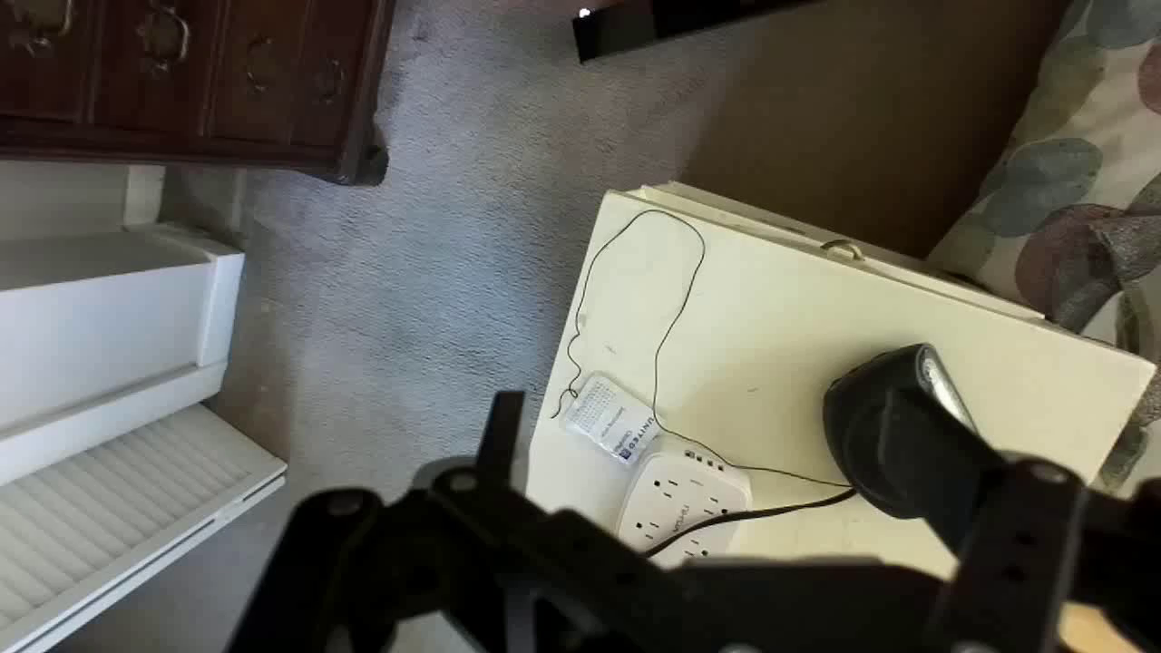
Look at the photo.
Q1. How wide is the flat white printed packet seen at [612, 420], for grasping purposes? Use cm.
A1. Something like 7.7 centimetres.

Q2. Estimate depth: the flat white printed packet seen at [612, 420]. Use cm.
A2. I'd say 61.3 centimetres.

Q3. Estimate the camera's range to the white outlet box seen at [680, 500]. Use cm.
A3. About 57.9 centimetres.

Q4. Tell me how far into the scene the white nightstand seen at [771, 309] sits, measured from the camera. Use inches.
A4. 22.2 inches from the camera.

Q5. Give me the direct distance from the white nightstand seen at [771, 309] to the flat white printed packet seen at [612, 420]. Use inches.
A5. They're about 6.8 inches apart.

